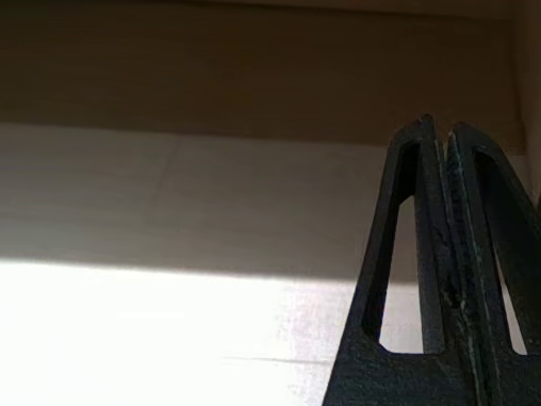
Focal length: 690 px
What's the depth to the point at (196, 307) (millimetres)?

900 mm.

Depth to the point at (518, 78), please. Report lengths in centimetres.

113.2 cm.

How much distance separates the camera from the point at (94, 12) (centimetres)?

137.1 cm.

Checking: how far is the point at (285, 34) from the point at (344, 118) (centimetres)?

25.9 cm.

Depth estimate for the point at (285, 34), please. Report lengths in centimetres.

128.6 cm.

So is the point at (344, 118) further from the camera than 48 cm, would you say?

Yes.

